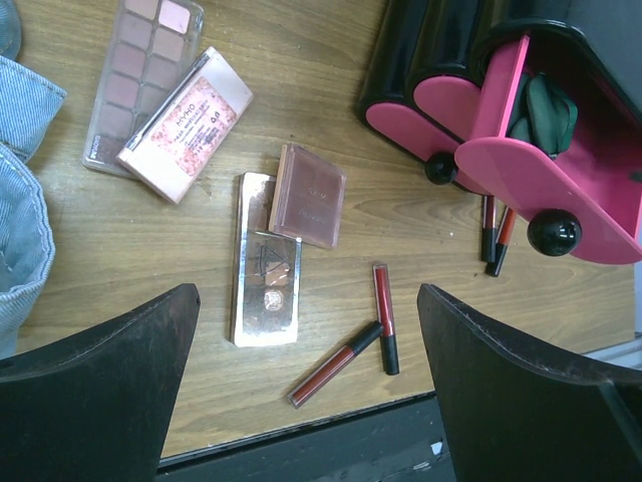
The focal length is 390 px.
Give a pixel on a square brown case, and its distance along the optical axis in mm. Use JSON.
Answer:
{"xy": [310, 193], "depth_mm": 306}

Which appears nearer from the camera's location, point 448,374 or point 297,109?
point 448,374

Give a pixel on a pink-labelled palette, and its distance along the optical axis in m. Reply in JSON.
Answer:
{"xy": [186, 122], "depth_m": 0.256}

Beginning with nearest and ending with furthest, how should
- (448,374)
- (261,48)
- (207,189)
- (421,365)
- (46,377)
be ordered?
(46,377), (448,374), (207,189), (261,48), (421,365)

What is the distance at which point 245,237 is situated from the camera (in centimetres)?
29.1

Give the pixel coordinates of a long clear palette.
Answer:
(115, 100)

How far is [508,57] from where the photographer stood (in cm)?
22.0

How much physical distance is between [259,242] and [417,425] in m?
0.253

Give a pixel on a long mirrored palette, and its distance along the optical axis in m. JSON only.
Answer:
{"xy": [263, 302], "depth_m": 0.298}

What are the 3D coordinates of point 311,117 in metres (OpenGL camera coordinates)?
(-0.010, 0.108, -0.332)

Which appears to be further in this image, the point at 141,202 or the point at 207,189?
the point at 207,189

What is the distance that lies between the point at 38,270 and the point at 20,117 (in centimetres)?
8.7

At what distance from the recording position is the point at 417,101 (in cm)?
29.9

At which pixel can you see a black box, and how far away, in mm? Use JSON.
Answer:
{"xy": [421, 46], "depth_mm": 283}

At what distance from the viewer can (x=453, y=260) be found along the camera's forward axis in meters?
0.422

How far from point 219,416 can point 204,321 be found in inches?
2.85

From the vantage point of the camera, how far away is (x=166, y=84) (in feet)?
0.877

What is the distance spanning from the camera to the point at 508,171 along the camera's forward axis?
0.728 ft

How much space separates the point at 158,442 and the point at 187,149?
191 millimetres

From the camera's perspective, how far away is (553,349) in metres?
0.086

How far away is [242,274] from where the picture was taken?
0.289 meters

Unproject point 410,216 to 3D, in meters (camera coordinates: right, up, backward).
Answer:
(0.086, 0.029, -0.390)
